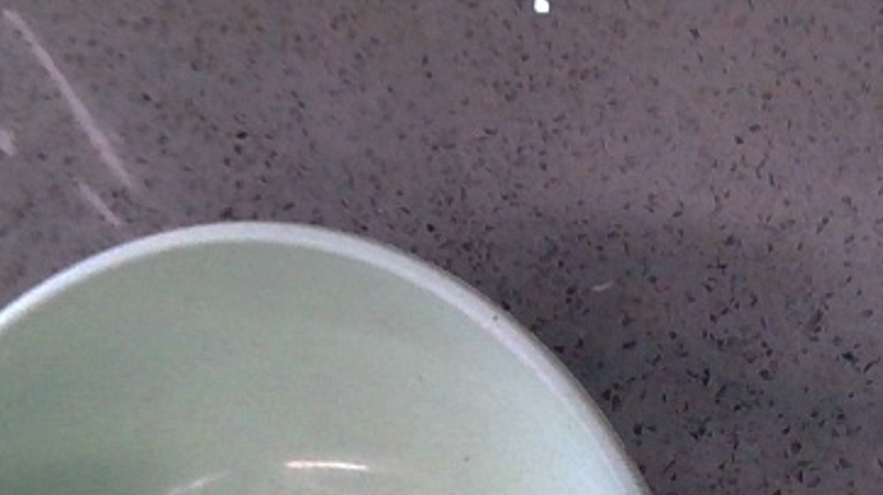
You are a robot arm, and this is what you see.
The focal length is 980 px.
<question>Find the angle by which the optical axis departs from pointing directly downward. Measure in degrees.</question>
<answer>26</answer>
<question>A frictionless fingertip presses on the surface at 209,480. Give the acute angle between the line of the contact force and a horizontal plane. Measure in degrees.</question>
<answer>25</answer>
